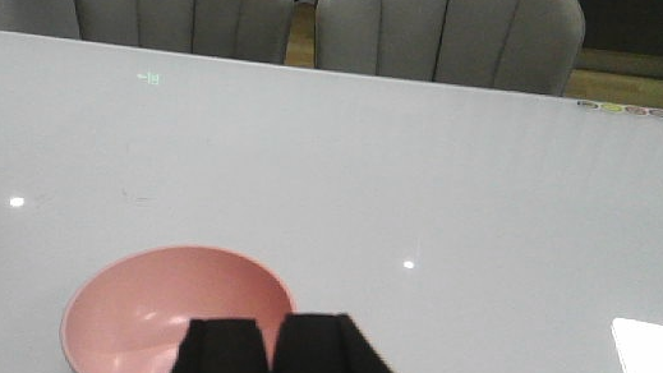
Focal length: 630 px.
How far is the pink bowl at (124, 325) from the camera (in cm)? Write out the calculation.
Real size ≈ 13.2 cm
Opposite edges: (72, 367), (269, 272)
Size in the image = √((269 − 72)² + (367 − 272)²) = 219 px
Distance from the camera = focal length × real size / size in the image = 630 × 13.2 / 219 = 38.0 cm
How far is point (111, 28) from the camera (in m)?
1.300
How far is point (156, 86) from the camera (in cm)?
80.5
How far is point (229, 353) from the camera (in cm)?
10.7
